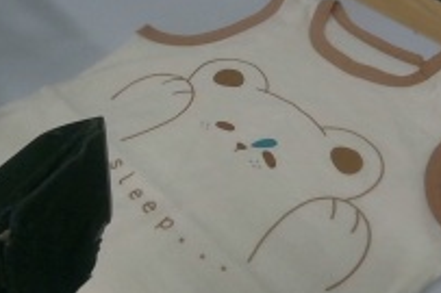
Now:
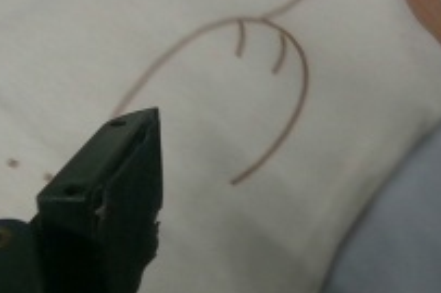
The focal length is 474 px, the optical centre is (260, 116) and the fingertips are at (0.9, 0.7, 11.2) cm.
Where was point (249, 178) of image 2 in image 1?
[335, 289]
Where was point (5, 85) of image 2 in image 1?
[198, 211]
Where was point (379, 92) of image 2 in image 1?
[409, 253]
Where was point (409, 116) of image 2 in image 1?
[425, 270]
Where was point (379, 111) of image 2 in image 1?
[408, 264]
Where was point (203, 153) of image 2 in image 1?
[311, 269]
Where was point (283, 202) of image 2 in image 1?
out of view
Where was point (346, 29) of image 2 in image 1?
[393, 214]
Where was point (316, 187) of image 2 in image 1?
out of view
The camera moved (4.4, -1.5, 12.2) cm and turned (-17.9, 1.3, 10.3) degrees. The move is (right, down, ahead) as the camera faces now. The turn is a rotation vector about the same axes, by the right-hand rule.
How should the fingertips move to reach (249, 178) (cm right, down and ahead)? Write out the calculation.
Match in image 1: (335, 289)
Lens distortion: small
With the camera's turn undone = (335, 289) rotated by (17.9, -1.3, -10.3) degrees = (335, 120)
Disparity in x = 335 − 249 = 86 px
Pixels from centre = 335 − 260 = 75 px
Depth = (focal length × move right − pixels from centre × move ahead) ÷ disparity = (474 × 4.4 − 75 × 12.2) ÷ 86 = (2085.6 − 915) ÷ 86 = 1170.6 ÷ 86 = 13.6 cm
Right of the camera = (x − centre x) × depth ÷ focal length = (249 − 260) × 13.6 ÷ 474 = -0.3 cm
Down from the camera = (y − centre y) × depth ÷ focal length = (178 − 116) × 13.6 ÷ 474 = 1.8 cm
Offset = (right, down, depth) − fingertips = (-0.3, 1.8, 13.6) − (0.9, 0.7, 11.2) = (-1.2, 1.1, 2.4) cm
Would the fingertips close on that exact spot? no
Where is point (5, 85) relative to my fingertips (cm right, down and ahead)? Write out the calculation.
Match in image 1: (198, 211)
Lens distortion: small
With the camera's turn undone = (198, 211) rotated by (17.9, -1.3, -10.3) degrees = (193, 73)
Disparity in x = 193 − 5 = 188 px
Pixels from centre = 193 − 260 = -67 px
Depth = (focal length × move right − pixels from centre × move ahead) ÷ disparity = (474 × 4.4 − (-67) × 12.2) ÷ 188 = (2085.6 − (-817.4)) ÷ 188 = 2903 ÷ 188 = 15.4 cm
Right of the camera = (x − centre x) × depth ÷ focal length = (5 − 260) × 15.4 ÷ 474 = -8.3 cm
Down from the camera = (y − centre y) × depth ÷ focal length = (85 − 116) × 15.4 ÷ 474 = -1.0 cm
Offset = (right, down, depth) − fingertips = (-8.3, -1.0, 15.4) − (0.9, 0.7, 11.2) = (-9.2, -1.7, 4.2) cm
Would the fingertips close on that exact spot? no
